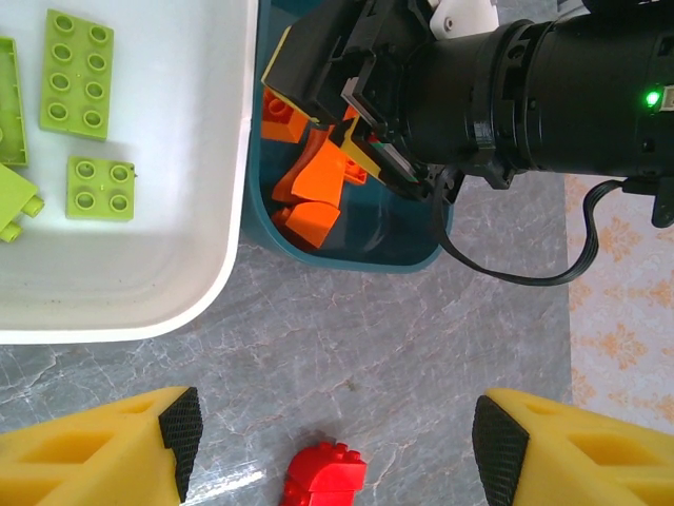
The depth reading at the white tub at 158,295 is 23.8 cm.
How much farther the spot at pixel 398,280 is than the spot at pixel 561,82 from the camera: 23.0 cm.
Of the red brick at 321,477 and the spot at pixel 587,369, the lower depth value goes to the red brick at 321,477.
